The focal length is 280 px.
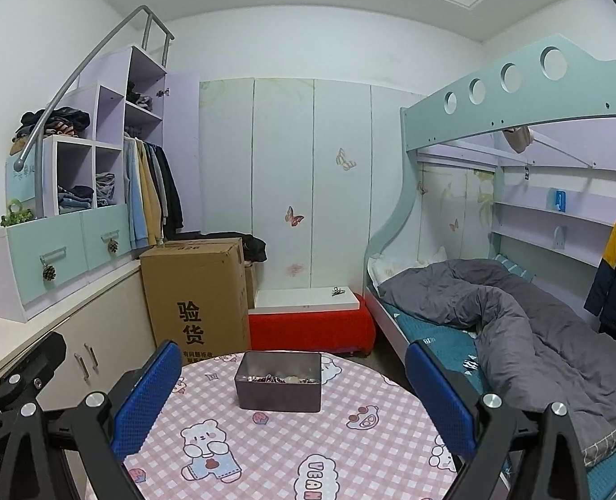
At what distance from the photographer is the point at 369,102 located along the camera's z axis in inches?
66.37

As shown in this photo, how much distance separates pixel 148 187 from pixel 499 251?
256.3 cm

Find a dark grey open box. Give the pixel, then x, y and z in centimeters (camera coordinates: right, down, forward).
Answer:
[278,387], at (-4.5, 21.9, 40.1)

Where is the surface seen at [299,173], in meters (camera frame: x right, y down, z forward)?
(-0.055, -0.495, 1.753)

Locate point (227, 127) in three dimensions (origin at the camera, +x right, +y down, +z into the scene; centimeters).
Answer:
(-51.3, -80.9, 163.8)

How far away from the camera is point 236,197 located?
5.715ft

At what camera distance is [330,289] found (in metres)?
1.865

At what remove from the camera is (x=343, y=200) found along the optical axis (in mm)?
1812

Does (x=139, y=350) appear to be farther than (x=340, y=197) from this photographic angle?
No

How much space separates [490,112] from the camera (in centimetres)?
84.4

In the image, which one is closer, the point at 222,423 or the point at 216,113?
the point at 222,423

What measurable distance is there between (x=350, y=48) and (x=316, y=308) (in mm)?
1829

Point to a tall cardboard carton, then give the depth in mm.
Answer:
(197, 302), 1130 mm

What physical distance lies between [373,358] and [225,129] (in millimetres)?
1778

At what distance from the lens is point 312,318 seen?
62.01 inches

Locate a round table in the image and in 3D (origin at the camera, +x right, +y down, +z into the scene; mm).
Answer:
(284,479), at (-26, 305, 275)

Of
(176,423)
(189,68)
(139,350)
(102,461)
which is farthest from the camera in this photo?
(189,68)

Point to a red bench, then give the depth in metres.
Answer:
[309, 327], 1.583 metres

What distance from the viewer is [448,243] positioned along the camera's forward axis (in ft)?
6.332

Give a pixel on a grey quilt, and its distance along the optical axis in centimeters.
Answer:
(508,318), 83.5 centimeters

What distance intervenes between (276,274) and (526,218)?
188.2cm

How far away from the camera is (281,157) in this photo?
171.9 centimetres
